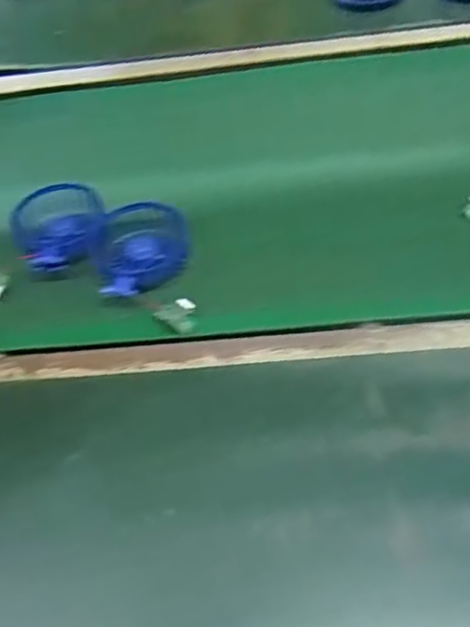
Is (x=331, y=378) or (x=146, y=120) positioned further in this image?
(x=146, y=120)

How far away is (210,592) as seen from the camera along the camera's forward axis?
39.2 cm

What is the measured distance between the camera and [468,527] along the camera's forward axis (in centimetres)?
39.3

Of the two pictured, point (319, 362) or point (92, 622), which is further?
point (319, 362)

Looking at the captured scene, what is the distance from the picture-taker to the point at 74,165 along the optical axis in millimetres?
809

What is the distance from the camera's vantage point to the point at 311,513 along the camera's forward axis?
1.340ft

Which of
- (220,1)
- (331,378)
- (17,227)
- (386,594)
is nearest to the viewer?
(386,594)

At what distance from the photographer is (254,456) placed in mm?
438

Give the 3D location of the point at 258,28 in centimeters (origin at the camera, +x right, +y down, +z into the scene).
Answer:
(3.3, -41.6, 92.0)

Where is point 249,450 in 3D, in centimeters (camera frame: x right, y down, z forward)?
(1.1, 10.1, 44.2)

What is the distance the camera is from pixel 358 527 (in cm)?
39.8

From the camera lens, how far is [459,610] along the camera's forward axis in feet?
1.20

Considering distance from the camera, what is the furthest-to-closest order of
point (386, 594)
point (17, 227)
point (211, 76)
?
1. point (211, 76)
2. point (17, 227)
3. point (386, 594)

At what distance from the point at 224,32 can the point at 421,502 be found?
77.9 centimetres

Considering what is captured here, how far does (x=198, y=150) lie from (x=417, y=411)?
1.787 feet

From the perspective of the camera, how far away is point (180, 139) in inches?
33.36

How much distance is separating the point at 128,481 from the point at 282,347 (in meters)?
0.16

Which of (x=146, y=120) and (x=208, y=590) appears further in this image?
(x=146, y=120)

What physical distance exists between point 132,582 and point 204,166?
2.024 ft

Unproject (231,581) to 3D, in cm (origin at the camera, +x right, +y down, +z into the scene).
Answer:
(-0.2, 17.9, 39.5)

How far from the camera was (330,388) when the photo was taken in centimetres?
45.9

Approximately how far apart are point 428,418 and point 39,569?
0.29 meters

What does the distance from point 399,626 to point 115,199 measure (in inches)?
25.91
